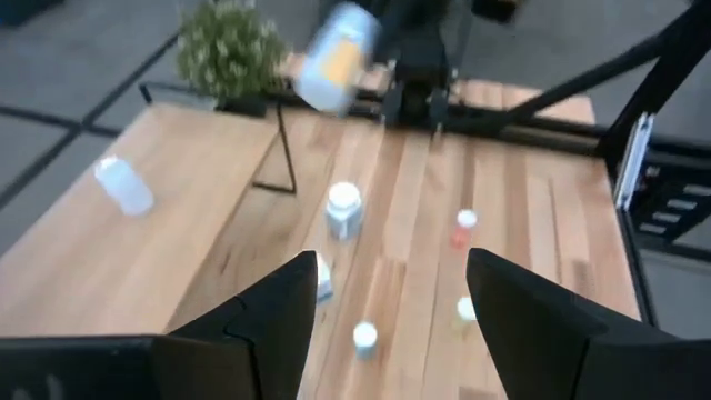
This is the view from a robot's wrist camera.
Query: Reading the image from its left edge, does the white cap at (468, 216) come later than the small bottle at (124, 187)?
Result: Yes.
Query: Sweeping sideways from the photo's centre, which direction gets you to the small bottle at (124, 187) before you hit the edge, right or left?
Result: Left.
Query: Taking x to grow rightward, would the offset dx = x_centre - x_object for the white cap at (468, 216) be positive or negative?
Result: Negative.
